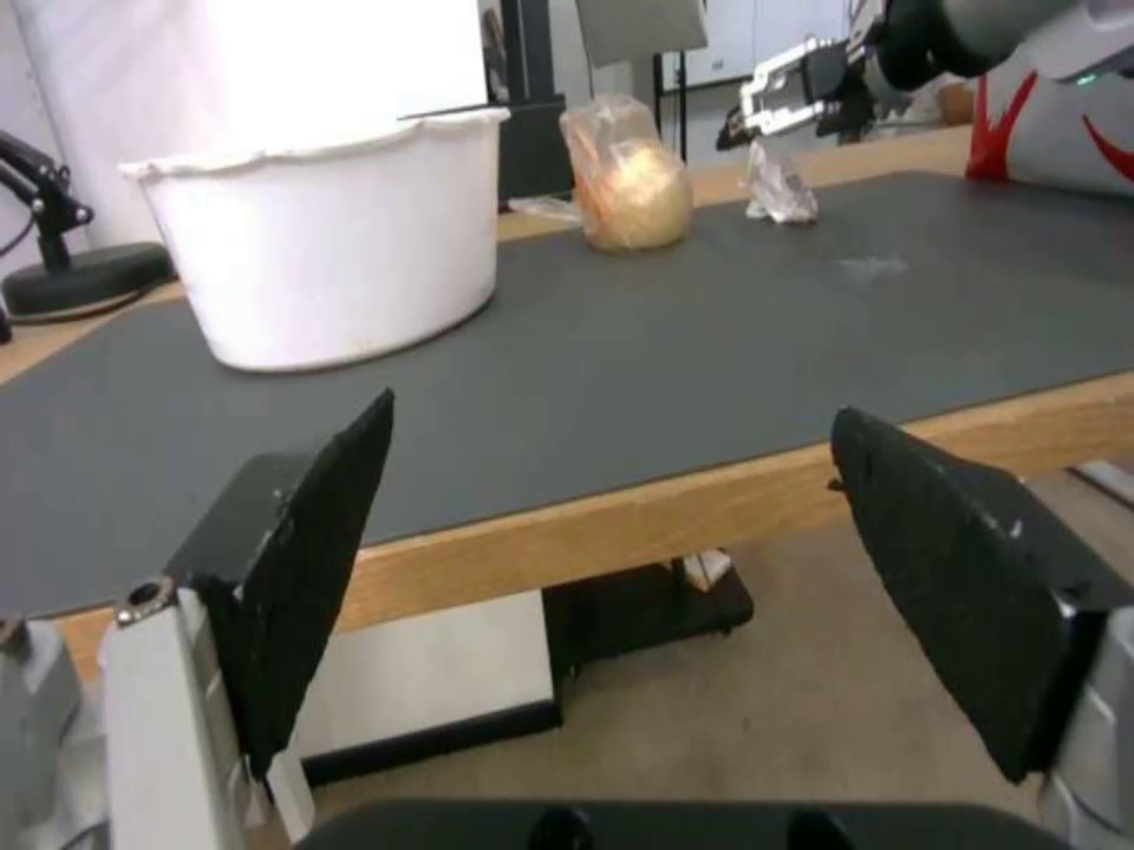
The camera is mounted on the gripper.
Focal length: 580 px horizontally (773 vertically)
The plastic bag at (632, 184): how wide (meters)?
The plastic bag at (632, 184) is roughly 0.084 meters across.
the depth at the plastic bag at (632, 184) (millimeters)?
From where the picture was taken, the plastic bag at (632, 184) is about 436 millimeters away.
